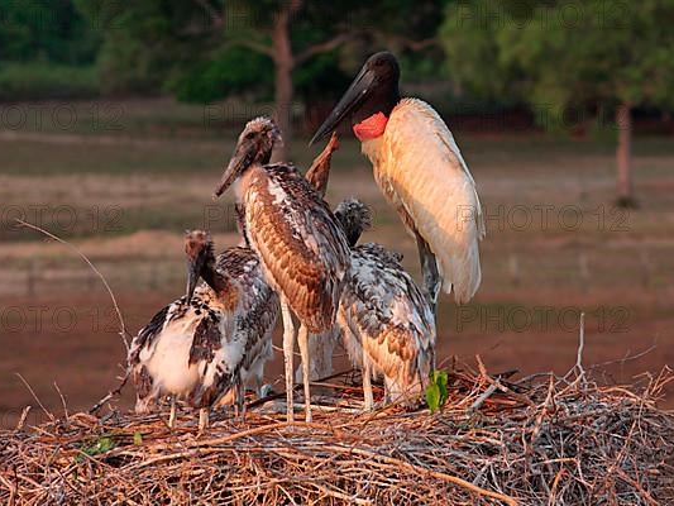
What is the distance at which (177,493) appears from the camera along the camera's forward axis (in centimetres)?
1361

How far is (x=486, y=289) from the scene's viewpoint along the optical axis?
47913 millimetres

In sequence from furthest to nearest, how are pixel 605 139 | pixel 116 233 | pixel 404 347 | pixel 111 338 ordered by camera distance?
pixel 605 139 → pixel 116 233 → pixel 111 338 → pixel 404 347

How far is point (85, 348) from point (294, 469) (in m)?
27.4

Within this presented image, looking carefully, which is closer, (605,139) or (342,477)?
(342,477)

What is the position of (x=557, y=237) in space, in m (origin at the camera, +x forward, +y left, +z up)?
(59.11, -4.04, 0.29)

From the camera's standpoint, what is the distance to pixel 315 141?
1798 centimetres

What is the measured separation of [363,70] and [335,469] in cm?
587

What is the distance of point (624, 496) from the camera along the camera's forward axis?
1448 cm

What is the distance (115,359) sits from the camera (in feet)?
128

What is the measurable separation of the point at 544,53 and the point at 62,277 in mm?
20988

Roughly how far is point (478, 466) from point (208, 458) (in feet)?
3.82

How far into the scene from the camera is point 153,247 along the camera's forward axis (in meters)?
56.0

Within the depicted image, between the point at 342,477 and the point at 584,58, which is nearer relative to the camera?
the point at 342,477

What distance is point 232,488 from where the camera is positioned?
535 inches

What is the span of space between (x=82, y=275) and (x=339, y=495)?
37.9 m

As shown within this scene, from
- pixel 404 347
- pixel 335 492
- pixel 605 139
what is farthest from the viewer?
pixel 605 139

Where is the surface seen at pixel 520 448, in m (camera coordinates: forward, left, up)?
(14.26, -0.81, -0.86)

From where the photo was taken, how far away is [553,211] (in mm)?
67451

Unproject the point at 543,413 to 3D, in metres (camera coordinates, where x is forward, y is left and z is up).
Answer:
(14.46, -0.93, -0.72)

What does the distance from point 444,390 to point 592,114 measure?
194 feet

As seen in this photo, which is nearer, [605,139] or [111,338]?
[111,338]

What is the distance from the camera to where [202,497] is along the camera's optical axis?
1361cm
